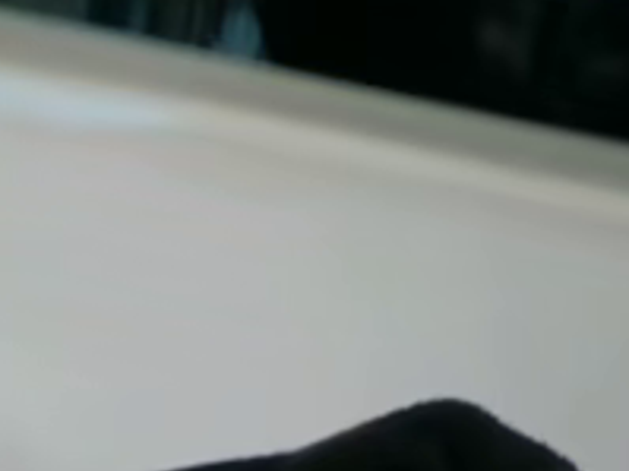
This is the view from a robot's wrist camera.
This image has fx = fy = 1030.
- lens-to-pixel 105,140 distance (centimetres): 44.5
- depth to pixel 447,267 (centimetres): 45.6
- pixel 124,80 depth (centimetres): 44.8
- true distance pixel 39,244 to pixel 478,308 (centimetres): 19.2
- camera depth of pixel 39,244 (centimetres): 46.1
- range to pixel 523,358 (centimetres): 47.2
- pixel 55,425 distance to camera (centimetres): 49.7
